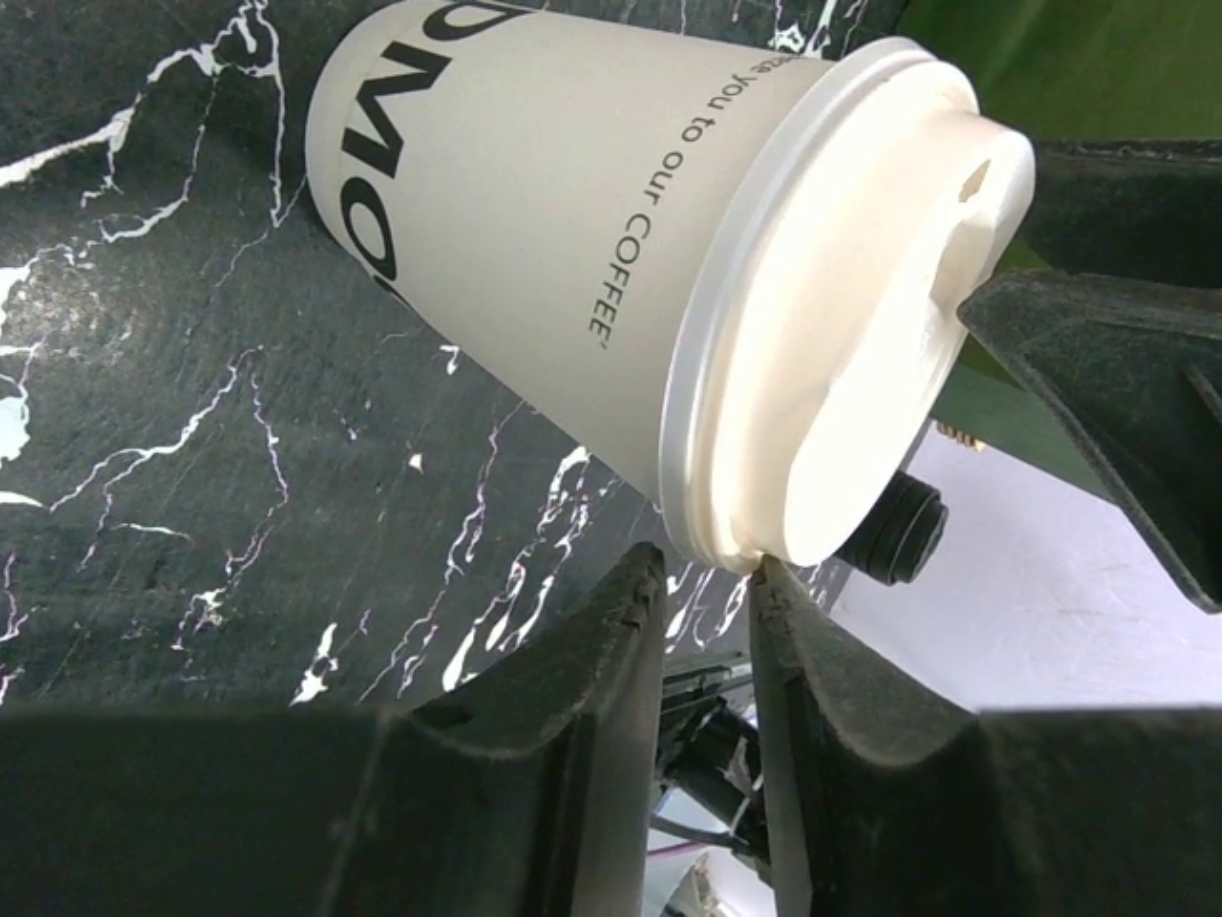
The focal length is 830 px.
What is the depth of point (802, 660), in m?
0.092
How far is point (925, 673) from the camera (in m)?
0.783
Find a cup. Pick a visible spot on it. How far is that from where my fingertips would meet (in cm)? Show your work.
Where the fingertips would meet: at (703, 565), depth ~ 14.9 cm
Cup: at (688, 220), depth ~ 11.0 cm
Ahead = object depth - fingertip depth = 11.0 - 14.9 = -3.9 cm
Right of the fingertips ~ -0.1 cm
Down from the fingertips ~ -5.0 cm
Distance = sqrt(ahead**2 + right**2 + down**2) = sqrt((-3.9)**2 + (-0.1)**2 + (-5.0)**2) = 6.3 cm
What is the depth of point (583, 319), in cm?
12.0
